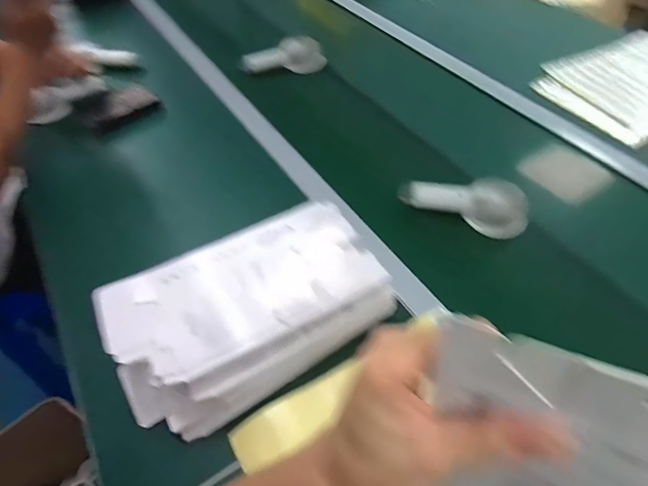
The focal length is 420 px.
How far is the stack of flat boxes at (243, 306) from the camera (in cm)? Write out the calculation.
Endpoints: (117, 375), (384, 267)
Actual span ≈ 35.3 cm
Span in the image = √((384 - 117)² + (375 - 267)²) = 288 px
Depth = focal length · actual span / span in the image = 420 · 35.3 / 288 = 51.5 cm
